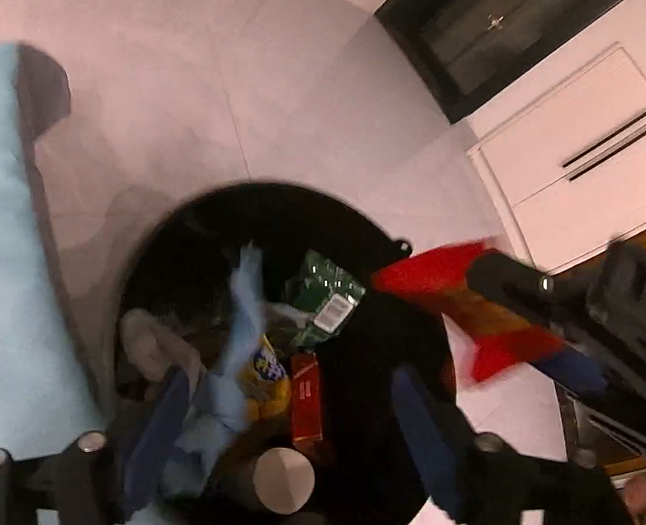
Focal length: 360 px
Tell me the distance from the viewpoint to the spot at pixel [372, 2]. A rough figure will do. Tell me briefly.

That's 177 centimetres.

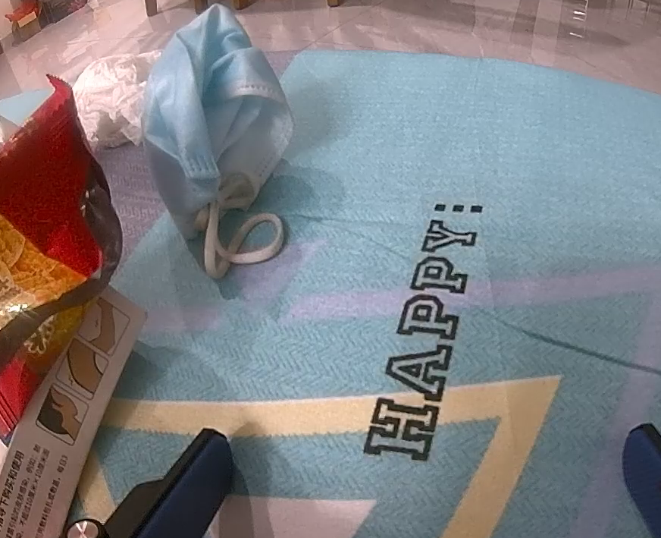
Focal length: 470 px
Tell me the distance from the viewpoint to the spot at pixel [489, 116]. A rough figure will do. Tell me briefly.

That's 19 centimetres.

